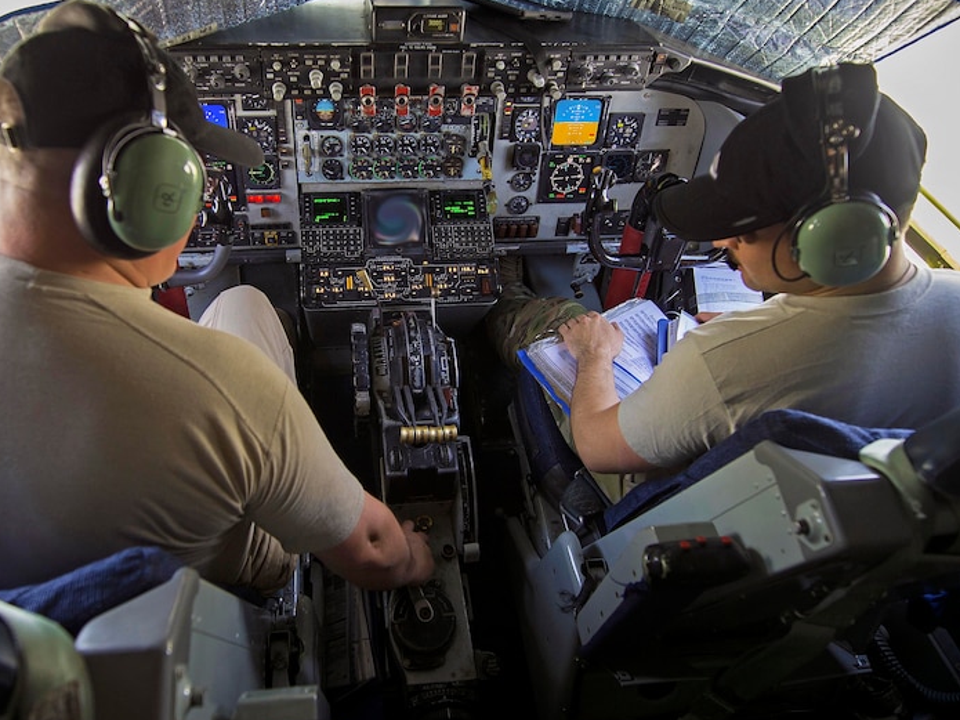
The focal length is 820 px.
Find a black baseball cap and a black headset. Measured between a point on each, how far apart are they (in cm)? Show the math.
Black baseball cap: at (97, 84), depth ~ 88.1 cm
Black headset: at (137, 174), depth ~ 84.6 cm
Gap across the image ~ 11.7 cm
Depth gap = 88.1 - 84.6 = 3.5 cm
Distance = sqrt(gap across the image**2 + depth gap**2) = sqrt(11.7**2 + 3.5**2) = 12.2 cm
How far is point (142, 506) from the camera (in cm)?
81.7
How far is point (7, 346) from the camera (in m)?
0.794
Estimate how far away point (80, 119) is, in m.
0.871
